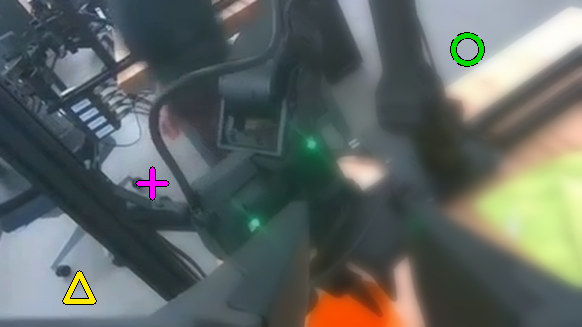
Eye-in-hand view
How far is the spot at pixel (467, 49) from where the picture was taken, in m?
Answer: 2.41
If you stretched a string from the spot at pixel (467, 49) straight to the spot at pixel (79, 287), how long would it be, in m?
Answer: 2.42
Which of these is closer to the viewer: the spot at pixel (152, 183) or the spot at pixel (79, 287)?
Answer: spot at pixel (79, 287)
